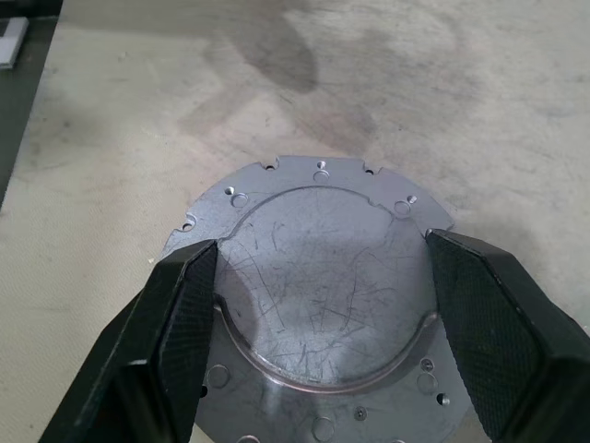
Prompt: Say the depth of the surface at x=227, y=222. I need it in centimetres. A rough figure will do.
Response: 11

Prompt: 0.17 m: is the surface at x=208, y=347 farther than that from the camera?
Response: no

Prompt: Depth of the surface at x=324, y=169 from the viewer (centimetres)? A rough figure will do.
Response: 12

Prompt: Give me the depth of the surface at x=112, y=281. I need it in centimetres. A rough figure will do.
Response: 13

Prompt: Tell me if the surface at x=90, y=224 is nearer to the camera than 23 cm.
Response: yes

